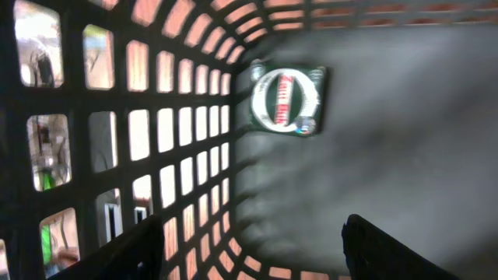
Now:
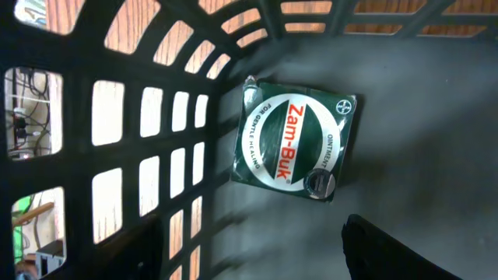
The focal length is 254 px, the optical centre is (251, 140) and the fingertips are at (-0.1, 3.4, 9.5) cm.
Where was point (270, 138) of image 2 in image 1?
[270, 98]
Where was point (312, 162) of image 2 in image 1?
[297, 112]
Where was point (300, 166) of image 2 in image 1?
[291, 115]
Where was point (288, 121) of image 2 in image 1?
[281, 86]
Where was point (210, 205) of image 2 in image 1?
[233, 150]
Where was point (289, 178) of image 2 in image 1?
[285, 123]
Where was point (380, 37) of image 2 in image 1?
[340, 29]
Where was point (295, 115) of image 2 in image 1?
[286, 82]
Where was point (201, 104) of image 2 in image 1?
[224, 79]
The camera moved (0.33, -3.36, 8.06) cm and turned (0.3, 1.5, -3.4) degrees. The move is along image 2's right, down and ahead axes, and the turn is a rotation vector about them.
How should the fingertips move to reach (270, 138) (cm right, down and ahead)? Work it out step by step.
Same point in image 1: (270, 98)
Lens distortion: small
Corrected for the turn = (270, 98) rotated by (-0.3, -1.5, 3.4) degrees = (266, 100)
Parallax in y = 100 - 138 = -38 px
Pixels from centre = 100 - 140 = -40 px
Depth = (focal length * move down - pixels from centre * move ahead) / parallax = (254 * (-3.36) - (-40) * 8.06) / (-38) = (-853.44 - (-322.4)) / (-38) = -531.04 / (-38) = 14.0 cm
Right of the camera = (x - centre x) * depth / focal length = (270 - 251) * 14.0 / 254 = 1.0 cm
Down from the camera = (y - centre y) * depth / focal length = (138 - 140) * 14.0 / 254 = -0.1 cm
Offset = (right, down, depth) - fingertips = (1.0, -0.1, 14.0) - (-0.1, 3.4, 9.5) = (1.1, -3.5, 4.5) cm
Between the fingers? no
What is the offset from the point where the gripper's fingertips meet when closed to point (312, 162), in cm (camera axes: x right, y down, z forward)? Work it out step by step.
Same point in image 1: (297, 112)
Lens distortion: small
Corrected for the turn = (297, 112) rotated by (-0.3, -1.5, 3.4) degrees = (292, 116)
Parallax in y = 116 - 162 = -46 px
Pixels from centre = 116 - 140 = -24 px
Depth = (focal length * move down - pixels from centre * move ahead) / parallax = (254 * (-3.36) - (-24) * 8.06) / (-46) = (-853.44 - (-193.44)) / (-46) = -660 / (-46) = 14.3 cm
Right of the camera = (x - centre x) * depth / focal length = (312 - 251) * 14.3 / 254 = 3.4 cm
Down from the camera = (y - centre y) * depth / focal length = (162 - 140) * 14.3 / 254 = 1.2 cm
Offset = (right, down, depth) - fingertips = (3.4, 1.2, 14.3) - (-0.1, 3.4, 9.5) = (3.5, -2.2, 4.8) cm
Between the fingers? no
